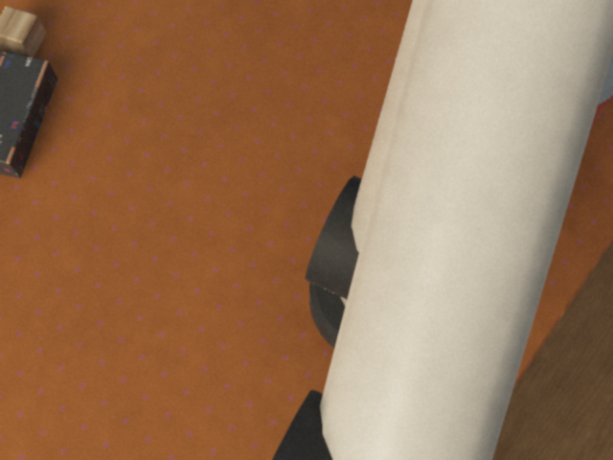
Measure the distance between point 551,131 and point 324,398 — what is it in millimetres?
100

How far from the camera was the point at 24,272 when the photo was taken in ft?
1.909

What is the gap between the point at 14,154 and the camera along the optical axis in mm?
588

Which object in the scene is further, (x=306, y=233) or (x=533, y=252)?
(x=306, y=233)

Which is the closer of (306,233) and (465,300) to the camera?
(465,300)

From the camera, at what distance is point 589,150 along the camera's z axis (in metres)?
0.619

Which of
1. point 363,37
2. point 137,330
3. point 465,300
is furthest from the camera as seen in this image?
point 363,37

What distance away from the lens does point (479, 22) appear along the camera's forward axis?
20.6 centimetres

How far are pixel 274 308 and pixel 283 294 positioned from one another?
0.012m

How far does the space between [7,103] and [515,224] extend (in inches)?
18.87

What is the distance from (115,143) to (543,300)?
0.329 meters

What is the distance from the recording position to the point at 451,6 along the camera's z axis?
21.1cm

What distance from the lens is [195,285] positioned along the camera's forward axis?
0.580 m

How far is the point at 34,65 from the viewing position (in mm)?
609

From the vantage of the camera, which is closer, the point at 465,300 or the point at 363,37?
the point at 465,300

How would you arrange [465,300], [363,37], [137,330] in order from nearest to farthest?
[465,300], [137,330], [363,37]

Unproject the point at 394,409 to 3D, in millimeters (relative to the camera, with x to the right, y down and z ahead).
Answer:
(23, 47, 220)

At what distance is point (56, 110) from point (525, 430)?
812 millimetres

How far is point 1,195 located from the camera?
0.602 m

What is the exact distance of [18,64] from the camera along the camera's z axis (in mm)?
609

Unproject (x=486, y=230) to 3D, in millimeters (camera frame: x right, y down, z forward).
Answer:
(45, 0, 210)

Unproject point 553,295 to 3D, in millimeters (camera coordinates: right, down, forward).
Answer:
(171, 46, 579)

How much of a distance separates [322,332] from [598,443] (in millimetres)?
751
